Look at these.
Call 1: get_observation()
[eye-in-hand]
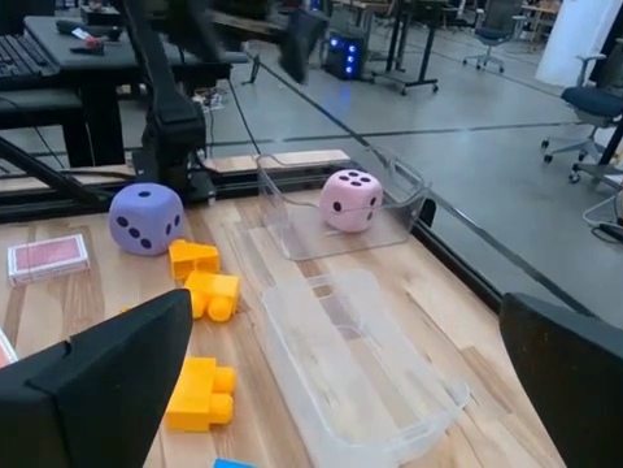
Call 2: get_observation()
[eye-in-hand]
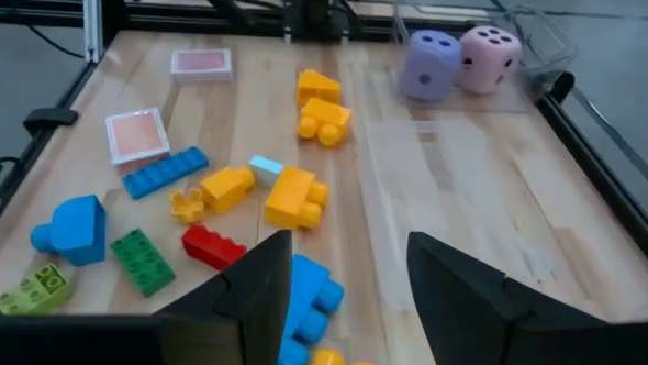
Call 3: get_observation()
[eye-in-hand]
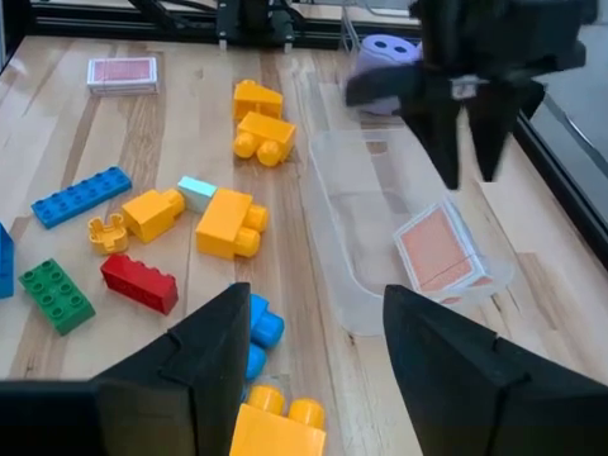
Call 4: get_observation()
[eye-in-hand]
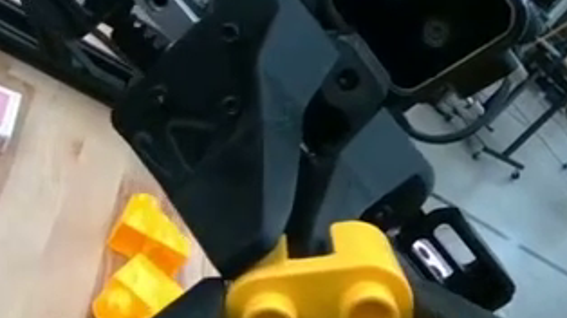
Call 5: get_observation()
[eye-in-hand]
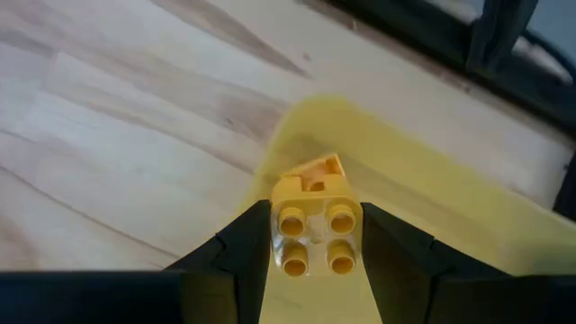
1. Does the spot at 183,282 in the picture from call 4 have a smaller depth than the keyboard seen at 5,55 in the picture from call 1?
Yes.
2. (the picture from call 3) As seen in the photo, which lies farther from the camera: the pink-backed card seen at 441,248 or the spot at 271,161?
The spot at 271,161.
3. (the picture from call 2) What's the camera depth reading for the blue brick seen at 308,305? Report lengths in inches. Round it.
12 inches.
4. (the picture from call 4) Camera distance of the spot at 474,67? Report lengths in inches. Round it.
7 inches.
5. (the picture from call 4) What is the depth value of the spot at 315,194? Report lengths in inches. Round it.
5 inches.
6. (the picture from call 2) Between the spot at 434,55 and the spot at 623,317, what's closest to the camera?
The spot at 623,317.
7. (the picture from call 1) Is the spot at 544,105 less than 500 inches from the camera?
Yes.
